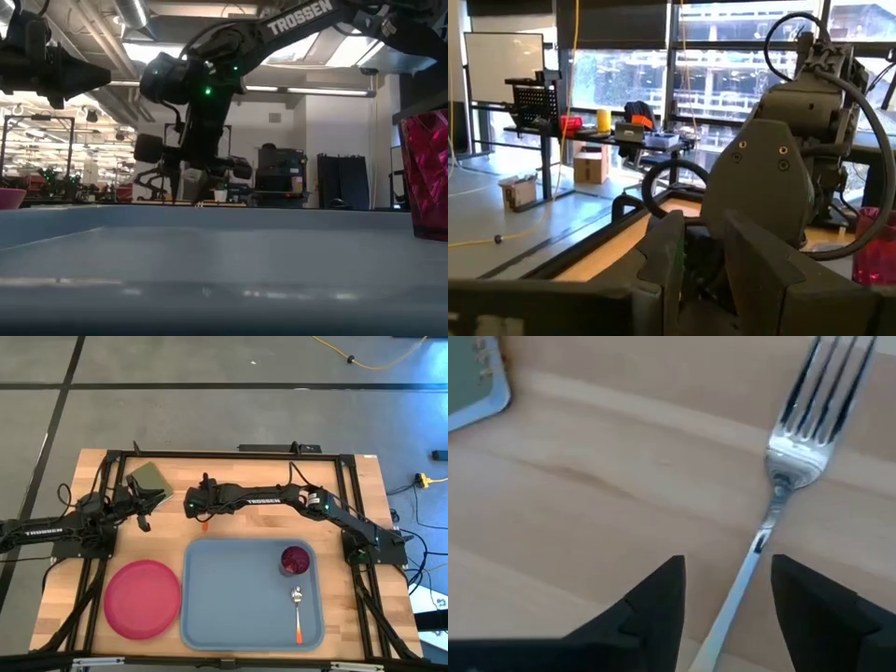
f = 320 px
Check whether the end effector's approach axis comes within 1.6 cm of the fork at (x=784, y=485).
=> nope
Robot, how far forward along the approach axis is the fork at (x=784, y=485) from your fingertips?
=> 2.8 cm
